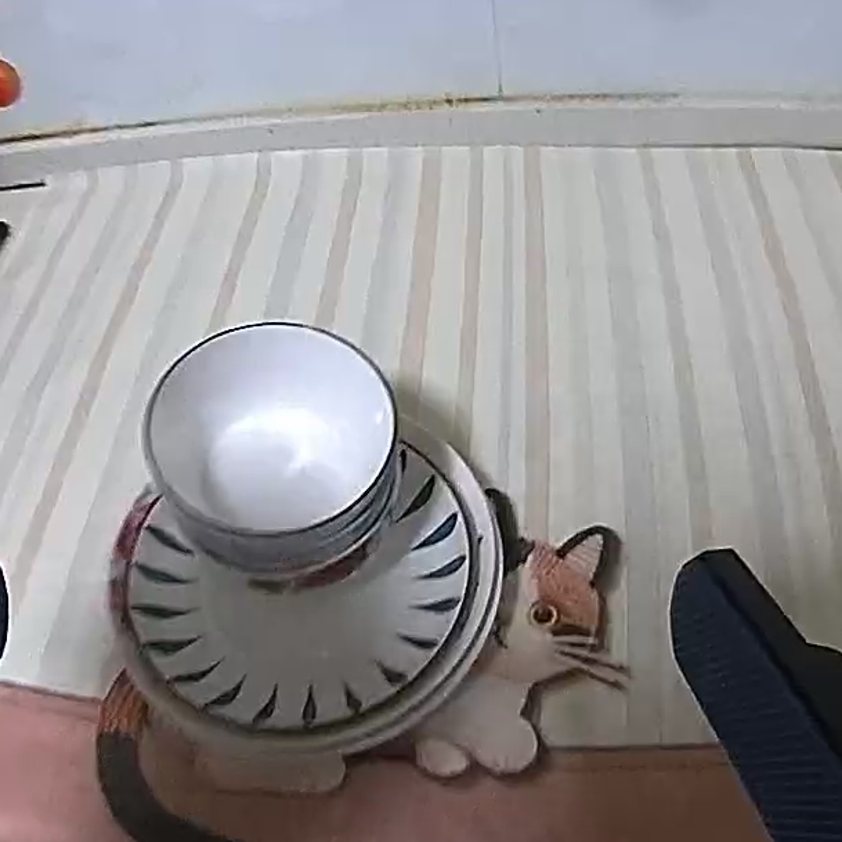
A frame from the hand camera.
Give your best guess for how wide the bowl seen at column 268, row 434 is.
Around 113 millimetres.
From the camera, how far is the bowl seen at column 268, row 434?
Around 411 millimetres.
